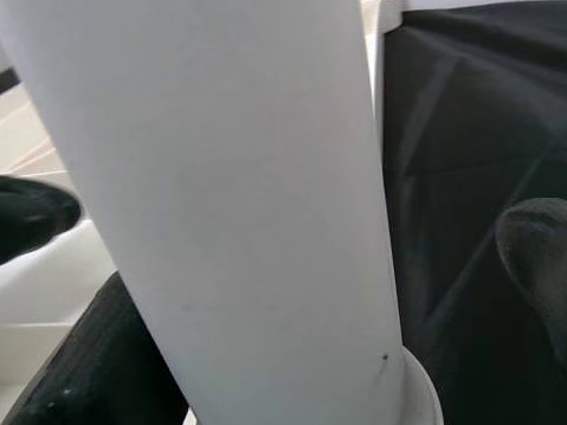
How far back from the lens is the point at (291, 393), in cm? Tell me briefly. Maybe 6.3 cm.
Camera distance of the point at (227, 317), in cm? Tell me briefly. 5.9 cm from the camera.
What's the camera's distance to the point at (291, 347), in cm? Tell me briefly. It's about 6.0 cm away.
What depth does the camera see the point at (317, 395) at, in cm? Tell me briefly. The camera is 6.3 cm from the point at (317, 395).
